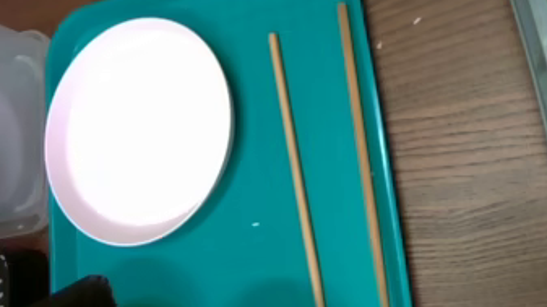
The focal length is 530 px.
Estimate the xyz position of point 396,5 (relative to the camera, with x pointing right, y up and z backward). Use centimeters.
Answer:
(9.2, 11.1, -38.1)

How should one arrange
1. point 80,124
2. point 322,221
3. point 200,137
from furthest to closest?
1. point 80,124
2. point 200,137
3. point 322,221

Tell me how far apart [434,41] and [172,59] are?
0.218 m

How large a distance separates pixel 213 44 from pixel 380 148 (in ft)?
0.573

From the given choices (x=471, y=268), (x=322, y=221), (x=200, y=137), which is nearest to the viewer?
(x=471, y=268)

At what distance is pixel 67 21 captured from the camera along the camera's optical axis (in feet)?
1.659

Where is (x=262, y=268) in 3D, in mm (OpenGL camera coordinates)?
(-7, -86, -409)

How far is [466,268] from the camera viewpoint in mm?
341

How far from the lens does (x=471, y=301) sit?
13.31 inches

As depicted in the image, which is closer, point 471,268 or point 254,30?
point 471,268

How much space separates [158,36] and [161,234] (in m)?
0.163

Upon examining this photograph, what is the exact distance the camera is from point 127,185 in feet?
1.539

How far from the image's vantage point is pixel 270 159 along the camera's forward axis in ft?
1.359

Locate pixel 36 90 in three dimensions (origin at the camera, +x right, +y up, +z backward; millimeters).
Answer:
(-210, 58, -513)

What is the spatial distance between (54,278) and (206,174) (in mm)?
167

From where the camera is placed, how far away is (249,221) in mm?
418

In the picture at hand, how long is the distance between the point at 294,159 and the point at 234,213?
0.066 metres

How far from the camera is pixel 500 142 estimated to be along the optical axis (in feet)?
1.107

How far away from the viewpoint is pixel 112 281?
18.58 inches

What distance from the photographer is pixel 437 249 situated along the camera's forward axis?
35.1 centimetres

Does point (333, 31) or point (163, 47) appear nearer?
point (333, 31)

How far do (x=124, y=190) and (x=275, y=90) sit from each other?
0.513 feet

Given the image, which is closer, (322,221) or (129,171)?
(322,221)
